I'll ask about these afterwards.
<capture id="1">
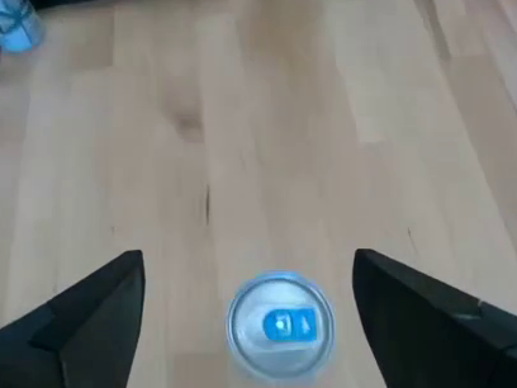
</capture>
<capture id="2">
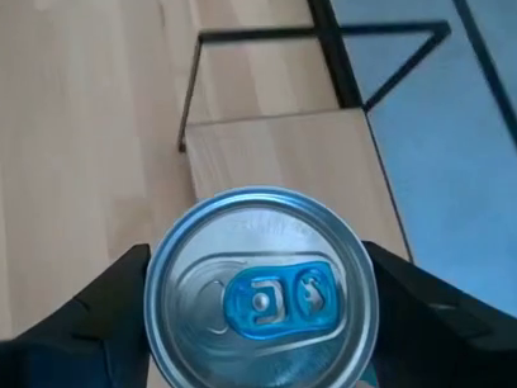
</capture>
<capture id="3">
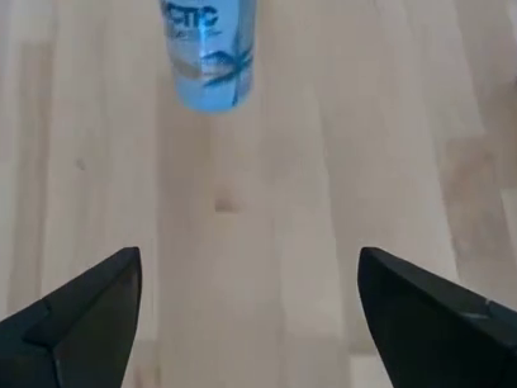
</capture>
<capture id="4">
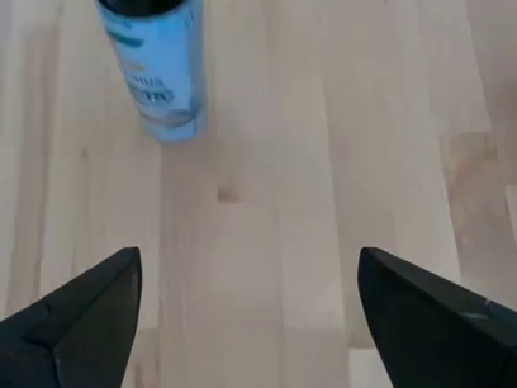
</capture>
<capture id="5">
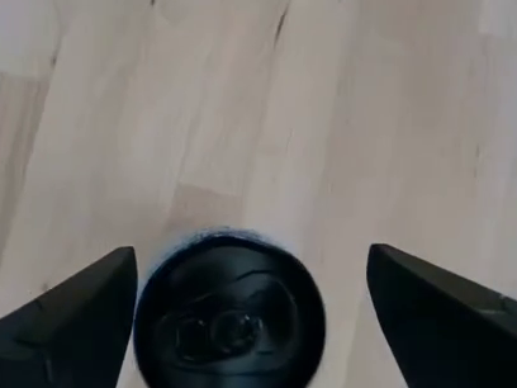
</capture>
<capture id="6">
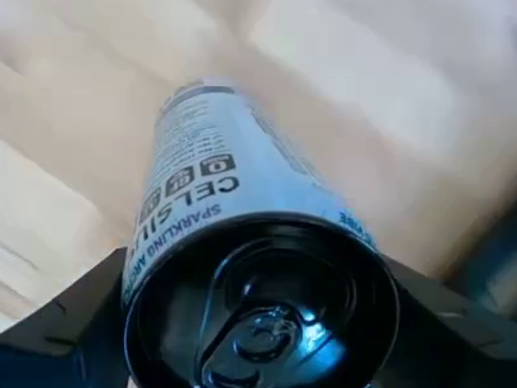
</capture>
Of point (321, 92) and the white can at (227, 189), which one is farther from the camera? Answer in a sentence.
Of the pair the white can at (227, 189) and point (321, 92), the one farther out is point (321, 92).
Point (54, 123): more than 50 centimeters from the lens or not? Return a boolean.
false
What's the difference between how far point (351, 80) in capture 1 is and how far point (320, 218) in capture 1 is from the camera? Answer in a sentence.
The distance from the camera to point (351, 80) in capture 1 exceeds that to point (320, 218) in capture 1 by 5.9 centimeters.
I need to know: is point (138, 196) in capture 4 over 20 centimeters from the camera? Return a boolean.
true
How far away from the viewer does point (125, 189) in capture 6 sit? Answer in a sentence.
Point (125, 189) in capture 6 lies at roughly 26.4 centimeters from the camera.
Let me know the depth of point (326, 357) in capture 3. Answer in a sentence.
The estimated depth of point (326, 357) in capture 3 from the camera is 30.9 centimeters.
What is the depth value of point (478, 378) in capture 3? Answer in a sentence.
The distance between the camera and point (478, 378) in capture 3 comes out to 6.7 centimeters.
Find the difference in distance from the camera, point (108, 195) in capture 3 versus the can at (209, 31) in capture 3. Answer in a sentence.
The depth of point (108, 195) in capture 3 minus the depth of the can at (209, 31) in capture 3 comes out to 10.4 centimeters.
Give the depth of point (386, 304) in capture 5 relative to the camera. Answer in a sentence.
Point (386, 304) in capture 5 appears at a camera distance of 9.9 centimeters.
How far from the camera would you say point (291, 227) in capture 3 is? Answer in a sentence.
Point (291, 227) in capture 3 sits 33.6 centimeters from the camera.
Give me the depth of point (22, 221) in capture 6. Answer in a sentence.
The distance from the camera to point (22, 221) in capture 6 is 27.1 centimeters.
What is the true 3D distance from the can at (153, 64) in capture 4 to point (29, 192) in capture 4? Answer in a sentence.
The distance separating the can at (153, 64) in capture 4 and point (29, 192) in capture 4 is roughly 17.1 centimeters.
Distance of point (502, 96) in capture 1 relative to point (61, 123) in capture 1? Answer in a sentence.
The direct distance between point (61, 123) in capture 1 and point (502, 96) in capture 1 works out to 42.8 centimeters.
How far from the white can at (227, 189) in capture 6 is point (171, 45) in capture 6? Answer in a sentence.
From point (171, 45) in capture 6 to the white can at (227, 189) in capture 6 it is 19.2 centimeters.
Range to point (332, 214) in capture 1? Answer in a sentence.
From the look of it, point (332, 214) in capture 1 is 36.0 centimeters from the camera.
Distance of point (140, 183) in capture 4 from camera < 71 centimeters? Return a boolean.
true
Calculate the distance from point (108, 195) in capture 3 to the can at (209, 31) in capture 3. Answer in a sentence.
The direct distance between point (108, 195) in capture 3 and the can at (209, 31) in capture 3 works out to 16.8 centimeters.
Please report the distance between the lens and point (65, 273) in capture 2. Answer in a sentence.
Point (65, 273) in capture 2 lies at roughly 36.9 centimeters from the camera.
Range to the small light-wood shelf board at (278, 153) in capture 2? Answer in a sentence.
From the lens, the small light-wood shelf board at (278, 153) in capture 2 is about 41.7 centimeters away.
